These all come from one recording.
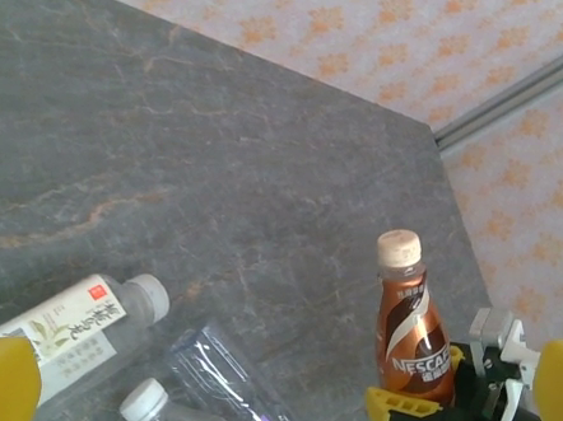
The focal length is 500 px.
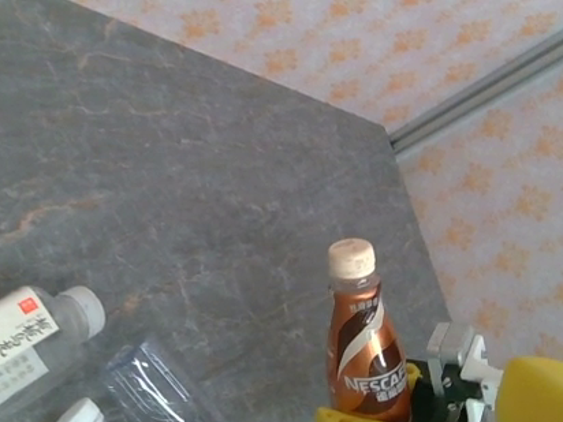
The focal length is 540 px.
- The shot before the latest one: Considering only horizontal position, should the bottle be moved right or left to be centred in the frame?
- left
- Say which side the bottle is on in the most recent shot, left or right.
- right
